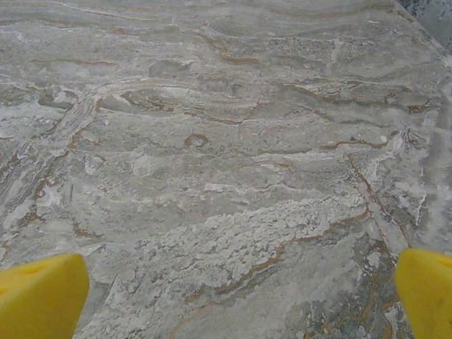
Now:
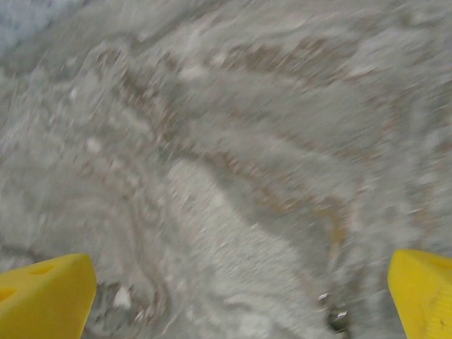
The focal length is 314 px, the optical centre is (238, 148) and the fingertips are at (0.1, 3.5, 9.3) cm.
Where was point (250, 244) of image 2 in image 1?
out of view
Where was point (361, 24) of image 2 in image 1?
[6, 93]
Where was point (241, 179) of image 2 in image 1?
out of view
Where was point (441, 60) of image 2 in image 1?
[59, 136]
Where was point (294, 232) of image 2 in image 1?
out of view
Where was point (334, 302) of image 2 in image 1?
out of view
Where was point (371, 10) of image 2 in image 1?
[23, 83]
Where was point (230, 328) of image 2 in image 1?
out of view
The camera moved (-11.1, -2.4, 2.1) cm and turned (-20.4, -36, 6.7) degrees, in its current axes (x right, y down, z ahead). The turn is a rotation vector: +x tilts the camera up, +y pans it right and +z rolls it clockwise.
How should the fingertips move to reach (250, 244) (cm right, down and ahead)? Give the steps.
In image 1: out of view, so can't triangulate
Depth by eye ≈ 22.6 cm
Right of the camera = (x - centre x) × depth / focal length = (250 - 238) × 22.6 / 314 = 0.9 cm
Down from the camera = (y - centre y) × depth / focal length = (244 - 148) × 22.6 / 314 = 6.9 cm
From the fingertips = (right, down, depth) - fingertips = (0.9, 6.9, 22.6) - (0.1, 3.5, 9.3) = (0.8, 3.4, 13.3) cm
Between the fingers? no
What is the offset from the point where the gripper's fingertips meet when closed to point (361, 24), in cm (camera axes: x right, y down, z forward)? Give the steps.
In image 1: (6, 93)
Lens distortion: small
Without the rotation = (6, 93) rotated by (20.4, 36, -6.7) degrees = (216, 4)
Disparity in x = 216 - 361 = -145 px
Pixels from centre = 216 - 238 = -22 px
Depth = (focal length × move right - pixels from centre × move ahead) / disparity = (314 × (-11.1) - (-22) × 2.1) / (-145) = (-3485.4 - (-46.2)) / (-145) = -3439.2 / (-145) = 23.7 cm
Right of the camera ≈ 9.4 cm
Down from the camera ≈ -9.5 cm
From the fingertips = (right, down, depth) - fingertips = (9.4, -9.5, 23.7) - (0.1, 3.5, 9.3) = (9.3, -13.0, 14.4) cm
Between the fingers? no
